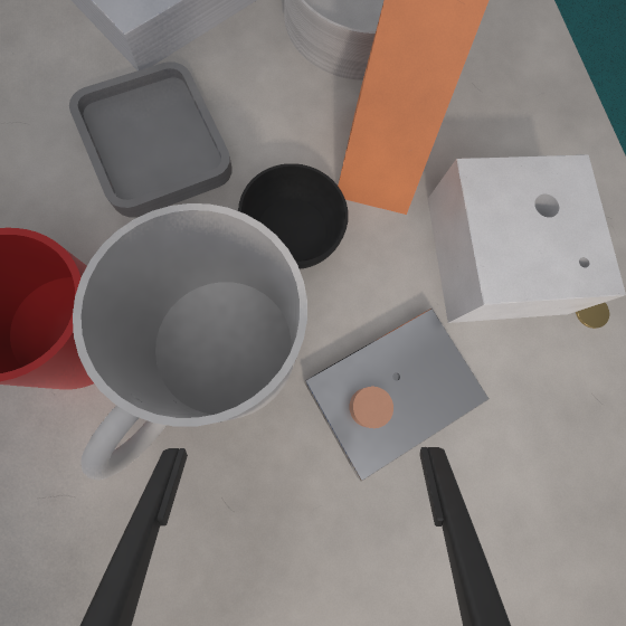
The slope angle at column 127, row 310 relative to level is 90 deg.
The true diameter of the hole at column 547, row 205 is 0.015 m.
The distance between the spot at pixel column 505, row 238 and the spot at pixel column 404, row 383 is 0.101 m.
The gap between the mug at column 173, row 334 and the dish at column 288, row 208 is 0.011 m.
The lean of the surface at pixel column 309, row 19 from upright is 0 deg.
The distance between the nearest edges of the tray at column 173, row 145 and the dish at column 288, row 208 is 0.024 m.
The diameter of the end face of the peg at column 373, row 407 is 0.023 m.
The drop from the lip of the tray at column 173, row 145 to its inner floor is 0.008 m.
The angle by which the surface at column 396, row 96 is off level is 54 deg.
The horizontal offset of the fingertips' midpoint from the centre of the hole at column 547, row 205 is 0.194 m.
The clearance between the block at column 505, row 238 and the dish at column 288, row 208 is 0.063 m.
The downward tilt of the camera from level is 76 deg.
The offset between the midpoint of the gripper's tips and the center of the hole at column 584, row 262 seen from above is 0.188 m.
